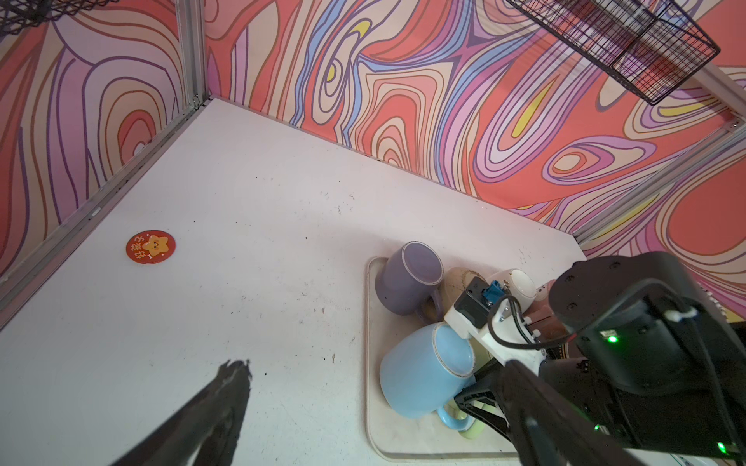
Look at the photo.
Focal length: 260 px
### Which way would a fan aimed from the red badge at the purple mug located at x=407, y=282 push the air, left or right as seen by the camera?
right

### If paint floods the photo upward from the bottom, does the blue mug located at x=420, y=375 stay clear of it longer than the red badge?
no

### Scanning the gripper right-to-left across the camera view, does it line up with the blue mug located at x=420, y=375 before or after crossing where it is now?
before

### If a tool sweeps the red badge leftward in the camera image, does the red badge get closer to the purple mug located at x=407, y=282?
no

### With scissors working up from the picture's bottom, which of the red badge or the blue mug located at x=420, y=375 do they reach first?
the blue mug

